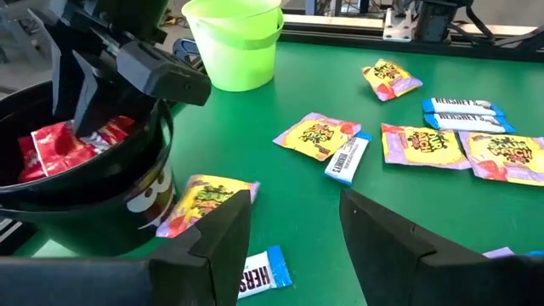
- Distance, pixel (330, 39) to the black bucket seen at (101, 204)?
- 0.497 meters
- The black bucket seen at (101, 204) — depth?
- 0.188 meters
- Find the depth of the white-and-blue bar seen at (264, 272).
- 0.220 meters
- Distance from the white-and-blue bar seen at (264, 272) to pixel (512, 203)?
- 0.238 meters
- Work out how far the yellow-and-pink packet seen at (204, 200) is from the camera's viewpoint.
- 0.271 meters
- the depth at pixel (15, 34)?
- 2.563 meters
